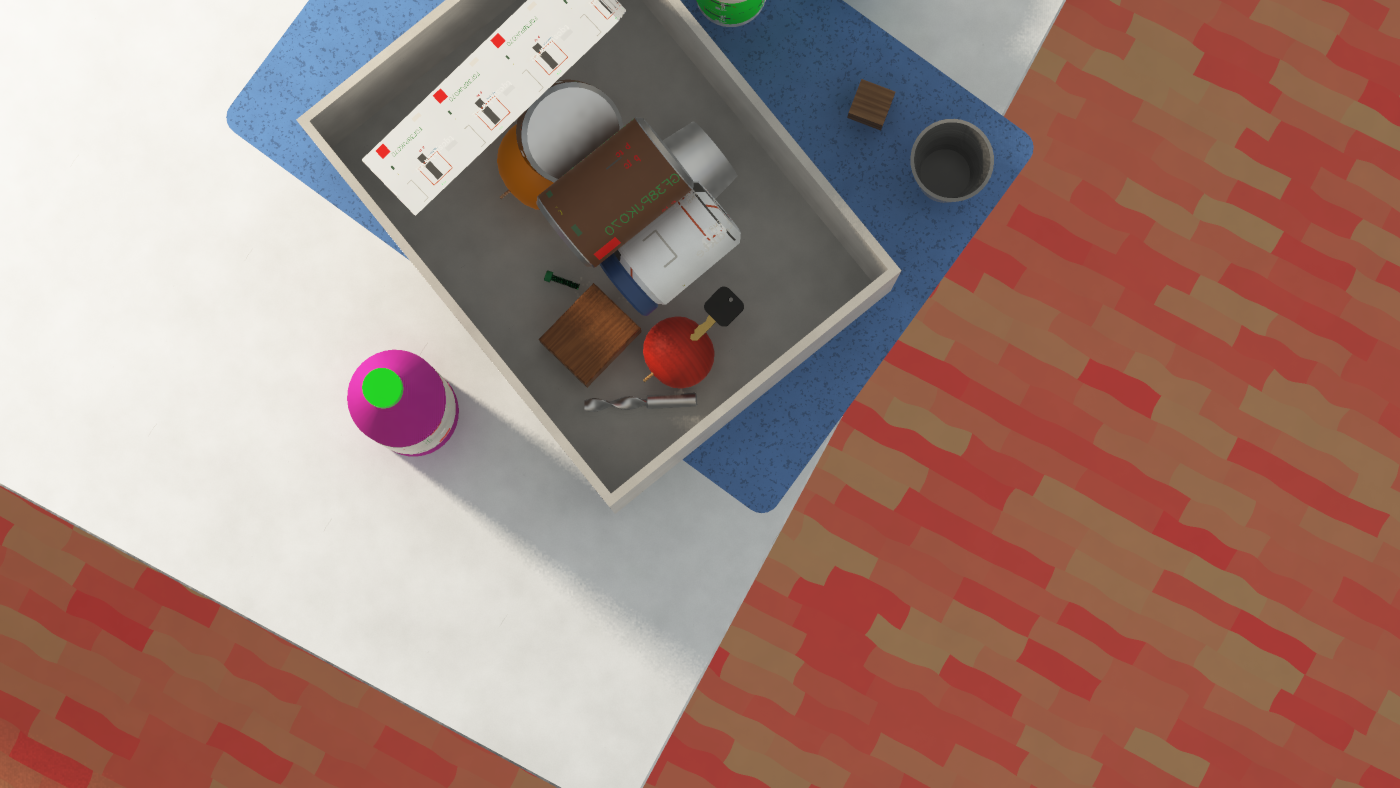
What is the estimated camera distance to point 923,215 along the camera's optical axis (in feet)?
10.02

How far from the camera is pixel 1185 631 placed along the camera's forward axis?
392.8 cm

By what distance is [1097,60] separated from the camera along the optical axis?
397.0 cm

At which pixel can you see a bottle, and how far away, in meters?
(402, 403), 2.788 meters

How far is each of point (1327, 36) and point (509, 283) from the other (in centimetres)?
129.2

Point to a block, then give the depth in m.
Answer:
(590, 335), 3.006 m

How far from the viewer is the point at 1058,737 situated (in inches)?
154.35

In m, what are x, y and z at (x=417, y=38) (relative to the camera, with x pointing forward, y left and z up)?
(2.907, 0.228, 0.287)

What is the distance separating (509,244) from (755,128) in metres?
0.23

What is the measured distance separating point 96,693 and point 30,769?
10.9cm

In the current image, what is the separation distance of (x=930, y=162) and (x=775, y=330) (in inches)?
7.64

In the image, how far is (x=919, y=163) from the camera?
302.9 cm

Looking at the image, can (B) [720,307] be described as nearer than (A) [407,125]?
No

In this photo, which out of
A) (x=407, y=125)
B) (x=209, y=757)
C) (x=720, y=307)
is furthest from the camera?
(x=209, y=757)

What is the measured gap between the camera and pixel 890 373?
394.7 cm

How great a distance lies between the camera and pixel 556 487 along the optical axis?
3.04 m

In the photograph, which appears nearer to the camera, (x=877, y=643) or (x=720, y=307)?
(x=720, y=307)

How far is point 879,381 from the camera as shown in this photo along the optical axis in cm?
394.7

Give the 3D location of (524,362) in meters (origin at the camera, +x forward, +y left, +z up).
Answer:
(3.043, 0.148, 0.027)
